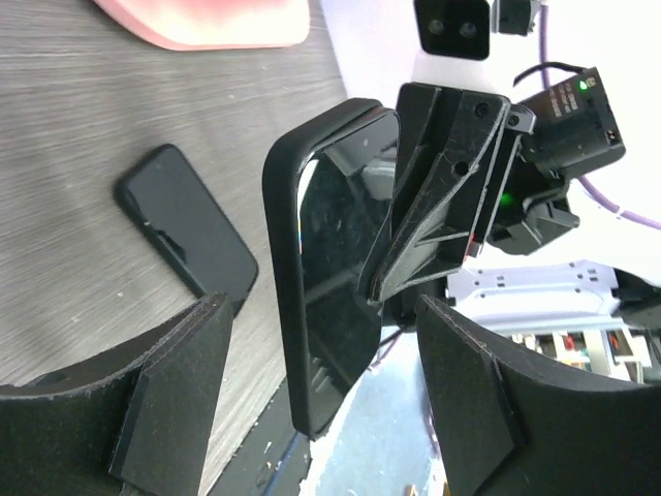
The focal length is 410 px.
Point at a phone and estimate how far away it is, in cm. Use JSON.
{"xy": [161, 193], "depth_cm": 31.0}
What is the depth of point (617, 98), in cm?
62.7
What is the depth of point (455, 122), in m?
0.217
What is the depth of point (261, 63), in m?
0.497
